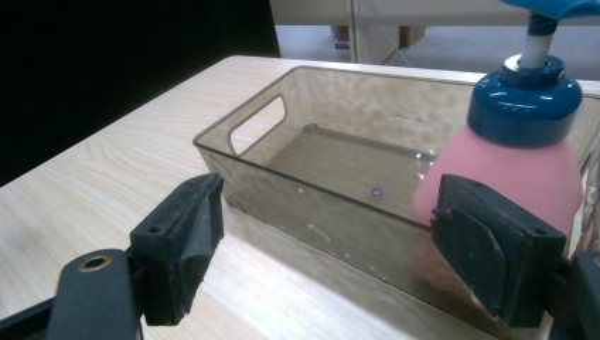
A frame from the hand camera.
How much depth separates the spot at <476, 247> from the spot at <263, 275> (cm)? ~15.7 cm
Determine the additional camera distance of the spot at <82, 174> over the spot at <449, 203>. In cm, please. ~31.2 cm
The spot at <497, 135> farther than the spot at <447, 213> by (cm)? ~3.4 cm
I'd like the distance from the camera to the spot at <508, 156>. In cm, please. ~12.6 cm
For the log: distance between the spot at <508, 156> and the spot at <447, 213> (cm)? ~5.8 cm
